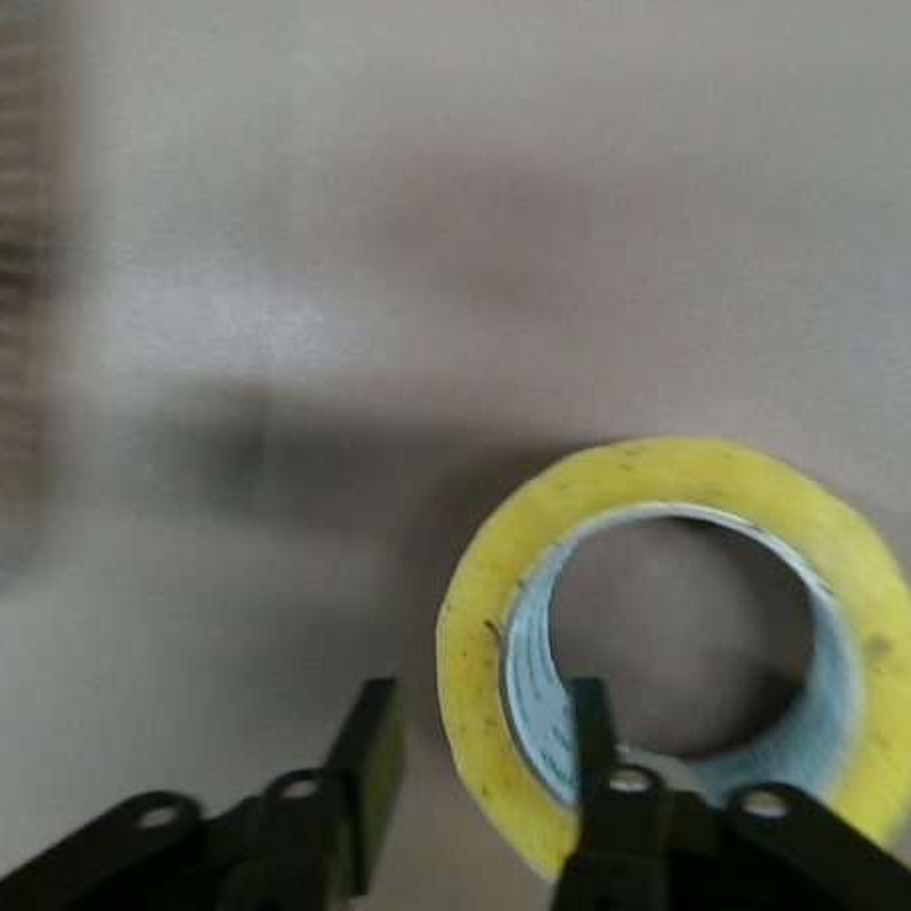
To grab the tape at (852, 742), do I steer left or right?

Right

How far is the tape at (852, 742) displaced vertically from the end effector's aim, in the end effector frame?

Down 0.4 inches

